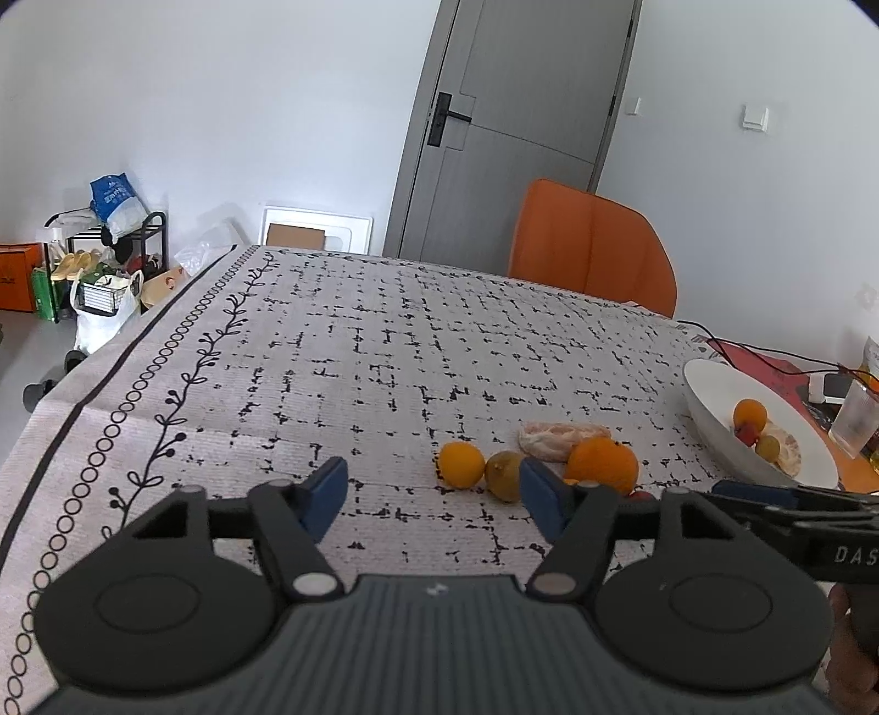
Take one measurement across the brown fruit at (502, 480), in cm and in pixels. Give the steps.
Physical span ≈ 2.6 cm
Edges: (501, 501), (504, 451)
Apparent span = sqrt((504 - 501)^2 + (501 - 451)^2) = 50 px
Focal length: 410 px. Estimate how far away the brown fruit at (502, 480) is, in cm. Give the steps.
Depth = focal length * physical span / apparent span = 410 * 2.6 / 50 = 21.3 cm
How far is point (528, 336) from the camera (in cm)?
39.0
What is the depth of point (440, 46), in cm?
124.2
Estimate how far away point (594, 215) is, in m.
0.835
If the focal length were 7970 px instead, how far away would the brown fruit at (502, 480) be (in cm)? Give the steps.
Depth = focal length * physical span / apparent span = 7970 * 2.6 / 50 = 414.4 cm
